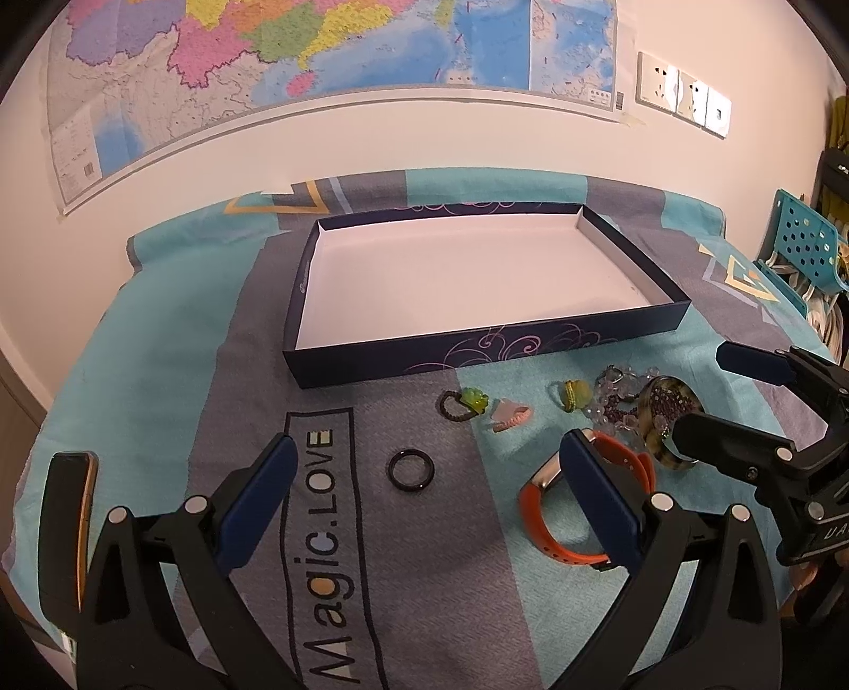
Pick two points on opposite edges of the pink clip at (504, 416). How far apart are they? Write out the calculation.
Actual size ≈ 1.8 cm
Edges: (492, 413), (524, 423)
Size in pixels = √((524 − 492)² + (423 − 413)²) = 34 px
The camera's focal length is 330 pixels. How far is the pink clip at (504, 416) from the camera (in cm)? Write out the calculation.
Distance from the camera = focal length × actual size / size in pixels = 330 × 1.8 / 34 = 17.5 cm
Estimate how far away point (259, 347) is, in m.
0.210
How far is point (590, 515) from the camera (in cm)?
8.0
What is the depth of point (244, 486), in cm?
7.1
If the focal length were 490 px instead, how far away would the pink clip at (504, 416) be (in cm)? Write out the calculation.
Distance from the camera = focal length × actual size / size in pixels = 490 × 1.8 / 34 = 25.9 cm
